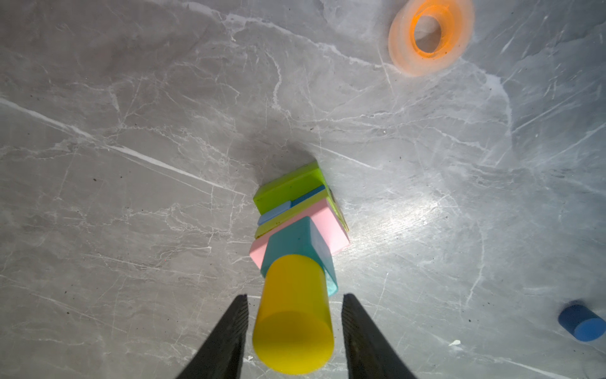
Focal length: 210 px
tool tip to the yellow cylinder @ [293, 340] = 1.9 centimeters
